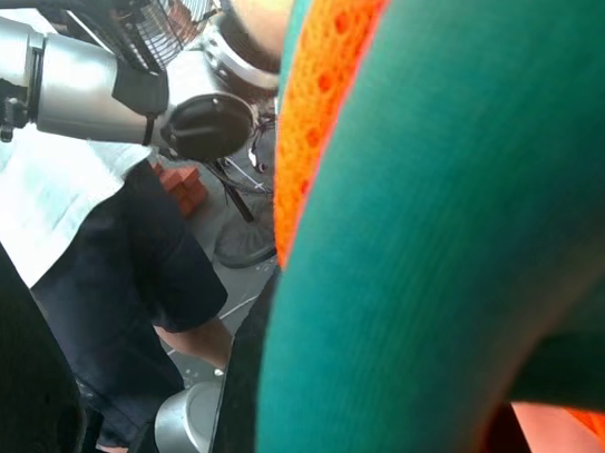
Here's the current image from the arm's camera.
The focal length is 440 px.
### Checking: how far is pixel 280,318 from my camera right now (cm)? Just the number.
6.9

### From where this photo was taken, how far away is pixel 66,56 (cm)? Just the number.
27.2

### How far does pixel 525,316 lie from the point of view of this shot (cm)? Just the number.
6.3

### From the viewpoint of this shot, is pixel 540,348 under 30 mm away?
no

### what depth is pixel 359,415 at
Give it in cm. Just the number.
6.4

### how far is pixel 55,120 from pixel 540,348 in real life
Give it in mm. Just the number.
301

